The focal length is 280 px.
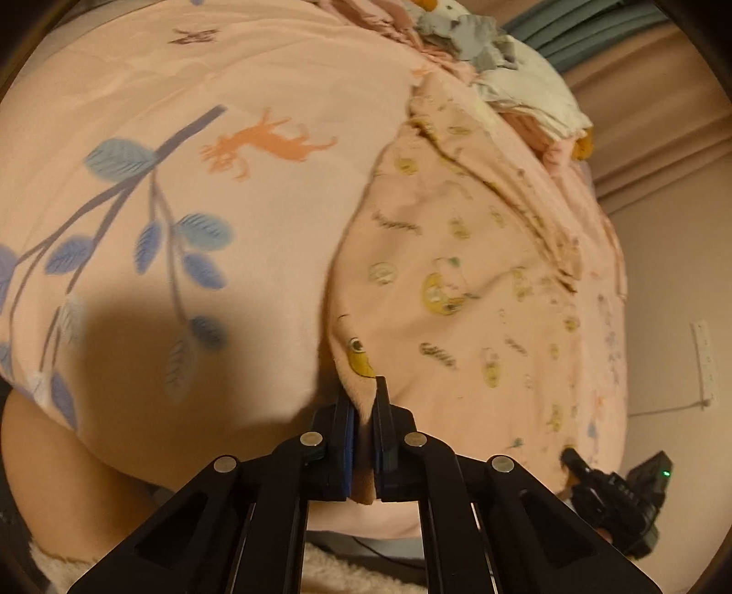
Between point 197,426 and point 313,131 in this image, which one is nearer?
point 197,426

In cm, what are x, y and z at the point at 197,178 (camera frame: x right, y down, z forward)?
(-7.0, -5.6, 9.3)

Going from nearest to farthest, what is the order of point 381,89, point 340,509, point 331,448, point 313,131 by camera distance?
point 331,448 < point 340,509 < point 313,131 < point 381,89

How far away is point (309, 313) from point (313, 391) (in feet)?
0.10

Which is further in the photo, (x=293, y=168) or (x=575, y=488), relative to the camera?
(x=575, y=488)

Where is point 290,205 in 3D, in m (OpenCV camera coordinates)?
(-0.033, -0.048, 0.116)

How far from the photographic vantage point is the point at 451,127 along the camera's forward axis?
0.26m

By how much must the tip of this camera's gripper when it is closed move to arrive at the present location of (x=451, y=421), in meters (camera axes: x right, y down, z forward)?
(0.046, 0.023, 0.006)

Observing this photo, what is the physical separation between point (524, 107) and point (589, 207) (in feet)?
1.43

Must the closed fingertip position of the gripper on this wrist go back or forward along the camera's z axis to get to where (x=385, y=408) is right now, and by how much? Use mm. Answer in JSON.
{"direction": "back", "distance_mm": 39}

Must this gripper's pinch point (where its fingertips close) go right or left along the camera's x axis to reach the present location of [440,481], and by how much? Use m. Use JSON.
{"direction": "right", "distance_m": 0.019}

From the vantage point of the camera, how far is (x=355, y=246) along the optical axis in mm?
130

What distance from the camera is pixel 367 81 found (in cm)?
19.8

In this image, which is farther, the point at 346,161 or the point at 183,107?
the point at 346,161

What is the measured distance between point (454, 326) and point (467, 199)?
0.13 m

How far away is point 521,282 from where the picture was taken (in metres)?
0.23

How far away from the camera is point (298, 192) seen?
0.395 ft

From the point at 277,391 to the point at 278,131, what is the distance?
0.13m

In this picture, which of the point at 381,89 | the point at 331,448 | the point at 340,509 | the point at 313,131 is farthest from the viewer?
the point at 381,89

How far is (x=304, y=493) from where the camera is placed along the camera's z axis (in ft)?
0.20

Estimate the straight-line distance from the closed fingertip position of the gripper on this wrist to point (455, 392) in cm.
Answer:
5.2

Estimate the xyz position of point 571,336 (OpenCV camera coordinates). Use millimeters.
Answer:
(267, 31, 293)

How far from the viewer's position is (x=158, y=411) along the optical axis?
74mm

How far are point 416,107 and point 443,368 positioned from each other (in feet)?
0.85

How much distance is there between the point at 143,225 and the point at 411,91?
1.021ft

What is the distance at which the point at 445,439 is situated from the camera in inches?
5.13

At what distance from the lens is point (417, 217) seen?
0.17 m
